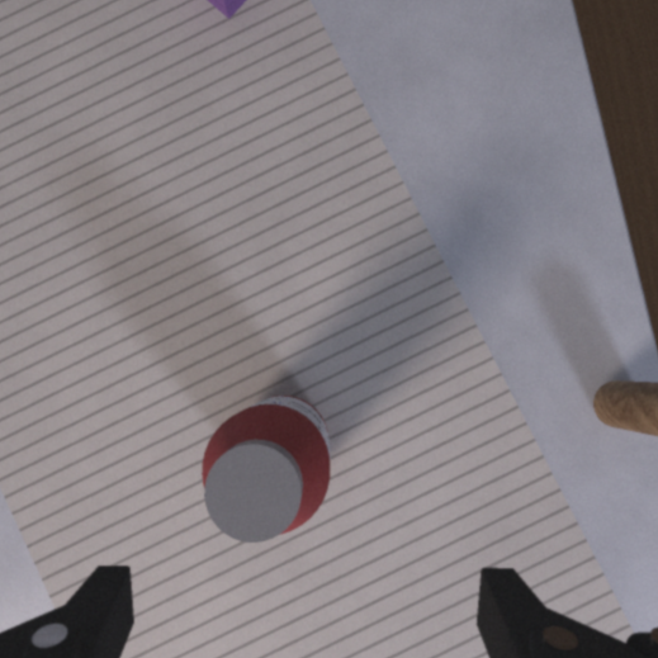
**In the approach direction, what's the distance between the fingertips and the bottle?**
Roughly 8.2 cm

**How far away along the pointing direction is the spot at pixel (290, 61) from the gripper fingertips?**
Roughly 27.3 cm

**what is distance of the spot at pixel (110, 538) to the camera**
Roughly 32.9 cm

